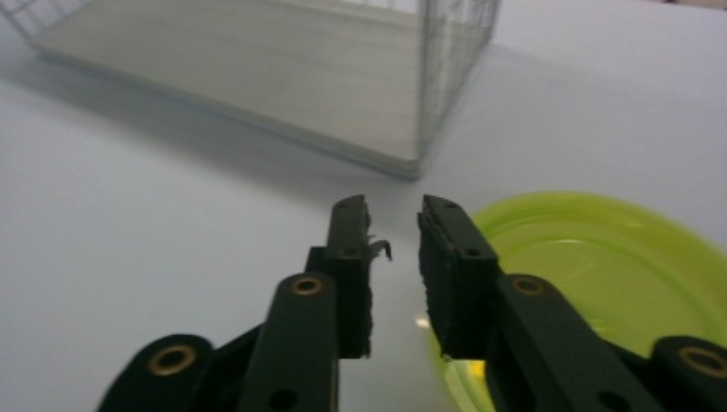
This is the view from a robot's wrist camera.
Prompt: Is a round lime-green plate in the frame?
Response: yes

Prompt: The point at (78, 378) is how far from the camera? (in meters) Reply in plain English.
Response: It's roughly 0.185 m from the lens.

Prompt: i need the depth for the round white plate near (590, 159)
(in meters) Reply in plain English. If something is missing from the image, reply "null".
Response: null

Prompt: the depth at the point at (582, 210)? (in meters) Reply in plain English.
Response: That's 0.204 m.

